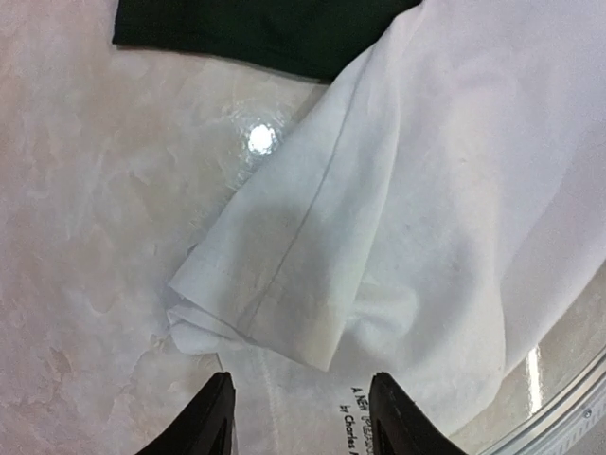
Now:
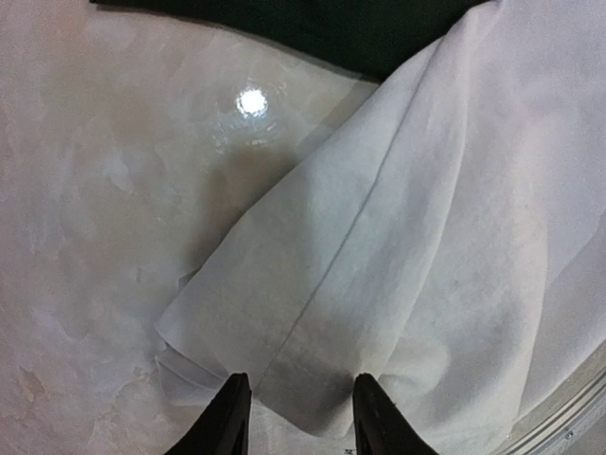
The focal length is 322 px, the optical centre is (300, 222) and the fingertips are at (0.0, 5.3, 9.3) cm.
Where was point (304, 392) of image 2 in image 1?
[287, 325]
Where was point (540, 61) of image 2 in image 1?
[469, 45]
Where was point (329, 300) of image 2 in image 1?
[303, 248]
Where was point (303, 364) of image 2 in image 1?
[285, 301]
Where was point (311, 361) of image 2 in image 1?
[291, 298]
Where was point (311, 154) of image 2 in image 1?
[283, 142]
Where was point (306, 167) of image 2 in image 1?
[280, 150]
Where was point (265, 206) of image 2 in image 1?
[252, 183]
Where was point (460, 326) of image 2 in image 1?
[421, 268]
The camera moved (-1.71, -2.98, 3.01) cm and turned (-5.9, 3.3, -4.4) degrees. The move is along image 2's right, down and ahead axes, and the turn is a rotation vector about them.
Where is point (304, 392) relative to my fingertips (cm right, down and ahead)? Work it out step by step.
In image 1: (287, 325)
Lens distortion: too large to triangulate
Depth by eye ≈ 9.9 cm
Right of the camera ≈ 0.1 cm
Down from the camera ≈ 5.8 cm
Offset = (right, down, depth) − fingertips = (0.1, 5.8, 9.9) − (0.0, 5.3, 9.3) = (0.1, 0.5, 0.6) cm
Would the fingertips close on that exact spot? yes
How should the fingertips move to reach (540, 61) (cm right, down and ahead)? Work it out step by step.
In image 1: (469, 45)
Lens distortion: too large to triangulate
Depth by eye ≈ 11.4 cm
Right of the camera ≈ 11.8 cm
Down from the camera ≈ -7.9 cm
Offset = (right, down, depth) − fingertips = (11.8, -7.9, 11.4) − (0.0, 5.3, 9.3) = (11.8, -13.2, 2.1) cm
Would the fingertips close on that exact spot? no
